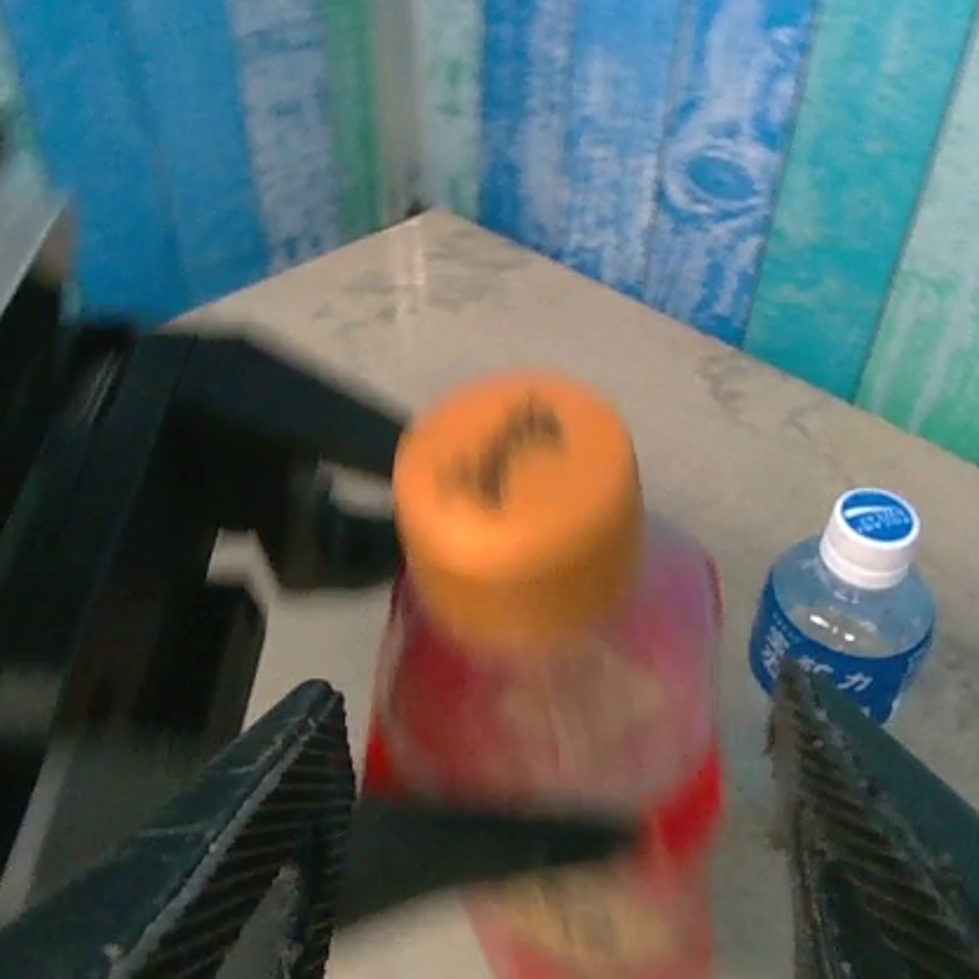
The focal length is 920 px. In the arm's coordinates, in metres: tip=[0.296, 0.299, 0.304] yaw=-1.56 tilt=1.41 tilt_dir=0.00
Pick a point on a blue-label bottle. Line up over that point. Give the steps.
Blue-label bottle: pixel (844, 609)
Going straight down, the gripper lands at: (544, 907)
Offset right in the picture ≈ 0.110 m
Offset up in the picture ≈ 0.165 m
Picture right, in the arm's axes = (cos(yaw), sin(yaw)) = (cos(-1.56), sin(-1.56)) = (0.011, -1.000)
Picture up, in the arm's axes = (-sin(yaw), cos(yaw)) = (1.000, 0.011)
Move = offset right × picture right + offset up × picture up = 0.110 × (0.011, -1.000) + 0.165 × (1.000, 0.011) = (0.166, -0.108) m
Target = tip + move = (0.296, 0.299) + (0.166, -0.108) = (0.462, 0.191) m
Distance to move = √(0.166² + (-0.108)²) = 0.198 m
Lined up before the move (within 0.02 m)? 0.198 ≥ 0.02, so no
